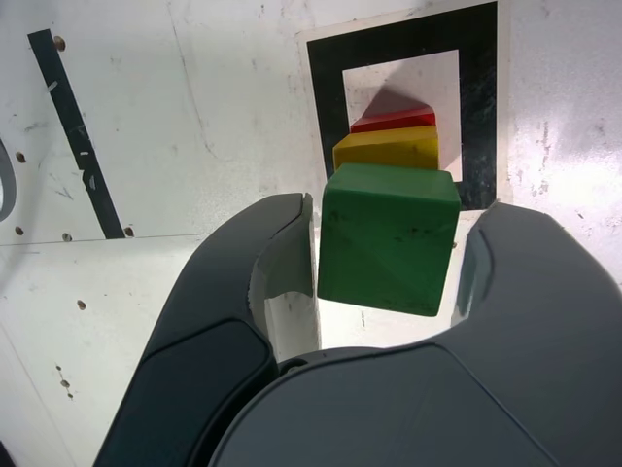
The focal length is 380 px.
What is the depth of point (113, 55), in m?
0.245
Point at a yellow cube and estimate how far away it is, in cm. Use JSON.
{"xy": [402, 146], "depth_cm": 14.3}
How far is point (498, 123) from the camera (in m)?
0.203
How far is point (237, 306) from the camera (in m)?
0.077
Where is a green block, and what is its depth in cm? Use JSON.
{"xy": [390, 218], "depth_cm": 10.6}
